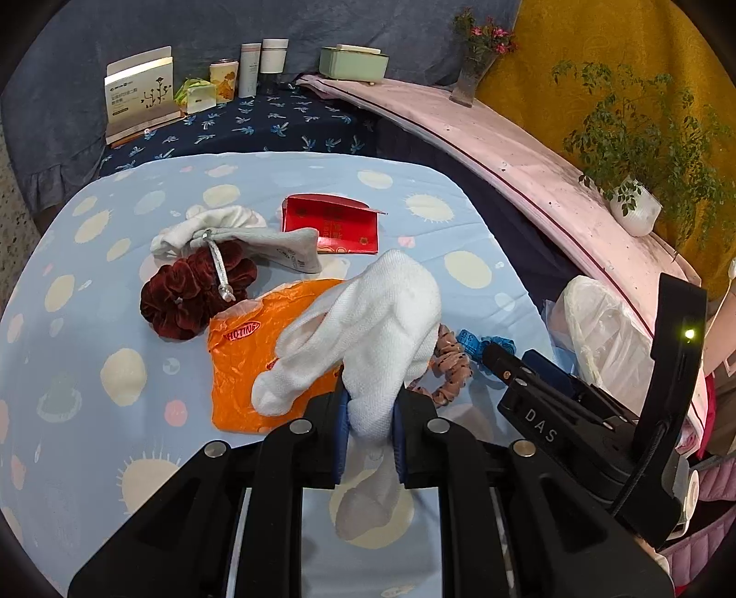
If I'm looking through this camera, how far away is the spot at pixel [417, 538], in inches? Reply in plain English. From the viewpoint of this photo, the spot at pixel [417, 538] is 5.0 in away.
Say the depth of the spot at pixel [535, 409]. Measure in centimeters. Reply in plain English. The z-distance from the camera to the spot at pixel [535, 409] is 10.7 cm.
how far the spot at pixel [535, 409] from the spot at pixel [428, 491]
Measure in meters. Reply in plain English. The distance separating the spot at pixel [535, 409] and the spot at pixel [428, 491] is roughly 0.092 m.
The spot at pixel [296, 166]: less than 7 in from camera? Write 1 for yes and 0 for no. 0
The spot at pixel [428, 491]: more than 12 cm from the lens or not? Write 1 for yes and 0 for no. 1
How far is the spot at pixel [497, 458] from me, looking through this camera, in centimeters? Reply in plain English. Relative to the camera, the spot at pixel [497, 458] sits at a depth of 6.6 cm.
